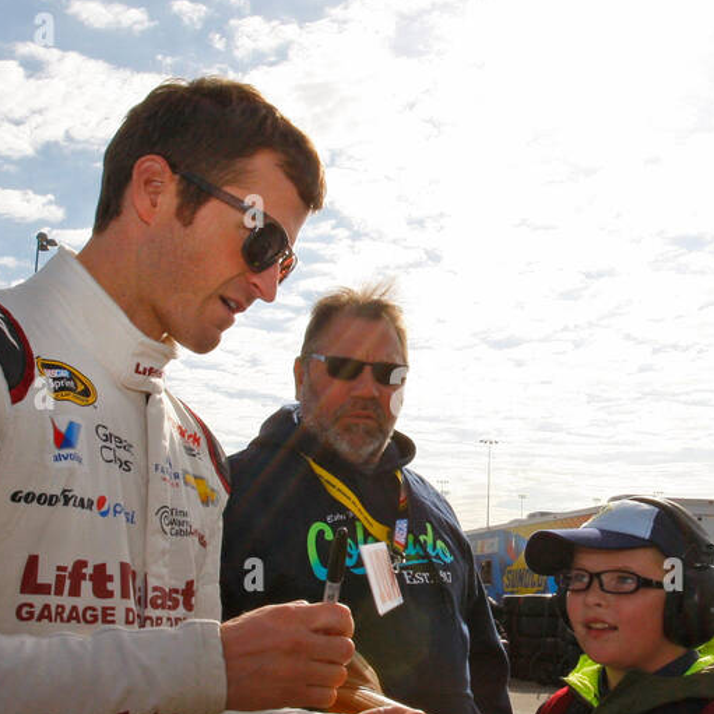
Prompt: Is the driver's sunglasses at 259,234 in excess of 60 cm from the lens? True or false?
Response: True.

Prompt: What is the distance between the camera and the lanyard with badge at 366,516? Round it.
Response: 138 cm.

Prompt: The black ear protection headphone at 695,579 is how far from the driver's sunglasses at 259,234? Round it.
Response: 58 cm.

